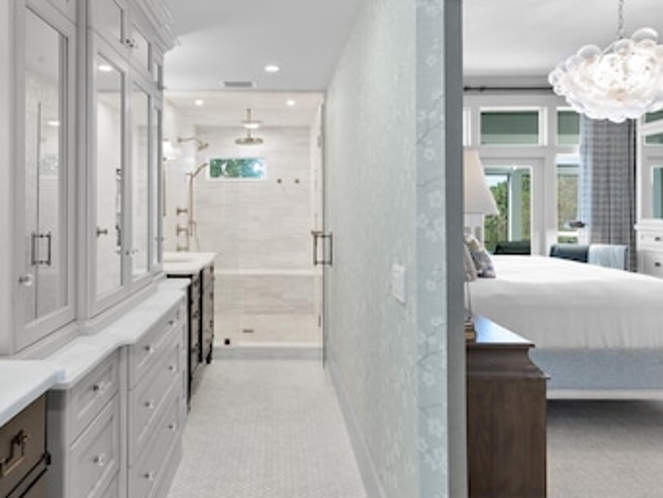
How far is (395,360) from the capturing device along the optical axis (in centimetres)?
214

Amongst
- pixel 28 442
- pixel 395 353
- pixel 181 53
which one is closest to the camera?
pixel 28 442

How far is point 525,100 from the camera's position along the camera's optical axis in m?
6.23

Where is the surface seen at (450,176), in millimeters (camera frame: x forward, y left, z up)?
(1720, -355, 229)

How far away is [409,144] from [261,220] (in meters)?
5.60

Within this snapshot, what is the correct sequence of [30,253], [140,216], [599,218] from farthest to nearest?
[599,218], [140,216], [30,253]

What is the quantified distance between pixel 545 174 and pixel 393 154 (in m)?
4.81

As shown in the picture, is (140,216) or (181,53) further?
(181,53)

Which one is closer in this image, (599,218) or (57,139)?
(57,139)

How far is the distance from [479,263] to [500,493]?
195cm

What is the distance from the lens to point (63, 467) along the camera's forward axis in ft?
4.70

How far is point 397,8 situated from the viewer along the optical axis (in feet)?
6.61

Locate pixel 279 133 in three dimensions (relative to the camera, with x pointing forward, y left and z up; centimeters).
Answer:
(731, 74, 158)

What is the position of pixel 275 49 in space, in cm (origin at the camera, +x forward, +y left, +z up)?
(351, 38, 131)

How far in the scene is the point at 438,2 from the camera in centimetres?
169

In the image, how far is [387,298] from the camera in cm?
225

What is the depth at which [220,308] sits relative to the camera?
23.1 ft

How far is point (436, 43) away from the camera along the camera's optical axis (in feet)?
5.60

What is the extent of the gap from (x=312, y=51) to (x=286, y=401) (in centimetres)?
240

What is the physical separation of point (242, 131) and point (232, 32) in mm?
4221

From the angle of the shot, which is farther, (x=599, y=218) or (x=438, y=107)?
(x=599, y=218)

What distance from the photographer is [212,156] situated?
23.7 ft

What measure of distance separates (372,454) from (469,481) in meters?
0.49
